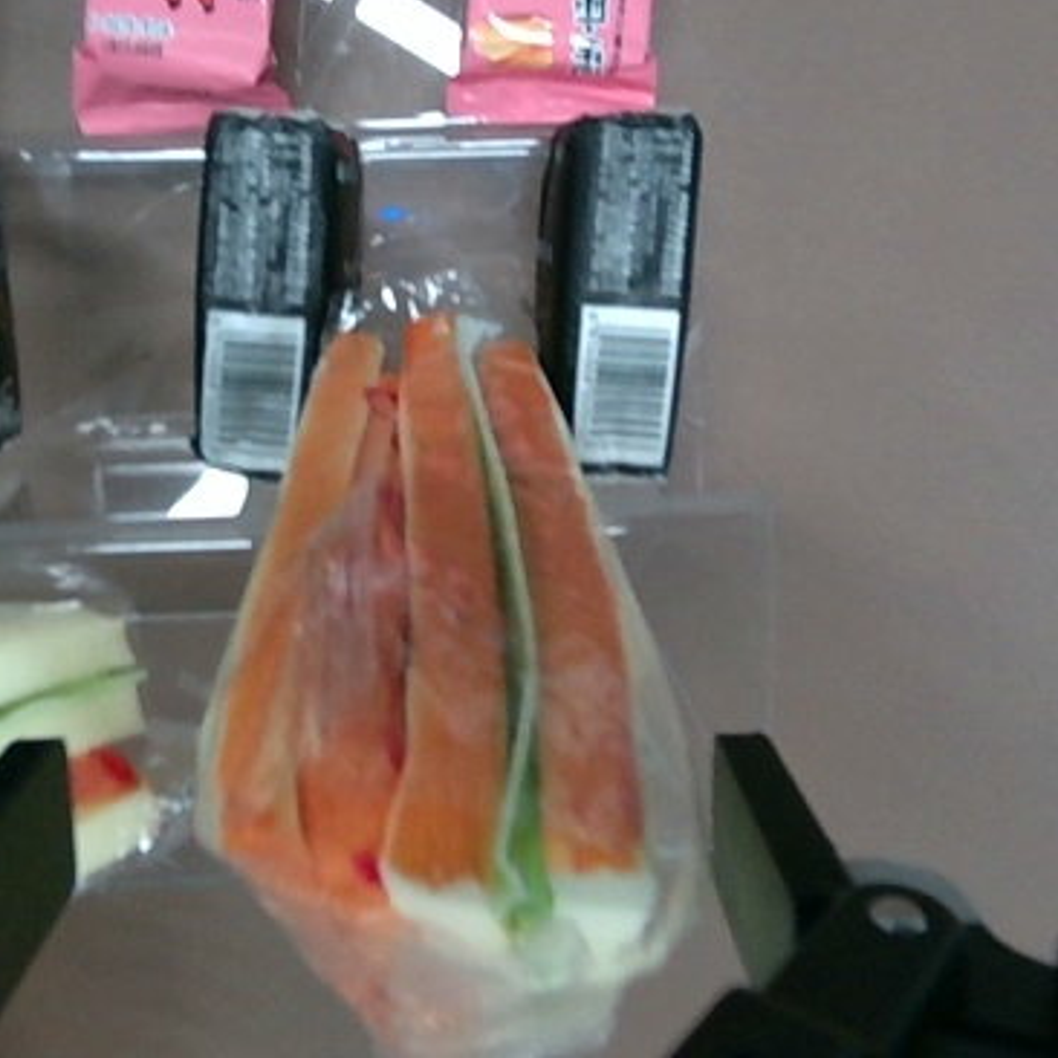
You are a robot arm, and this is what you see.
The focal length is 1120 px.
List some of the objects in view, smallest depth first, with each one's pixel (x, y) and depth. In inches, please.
1. wrapped sandwich: [446, 753], 4.9 in
2. black box with barcode: [281, 195], 8.6 in
3. black box with barcode: [620, 192], 8.7 in

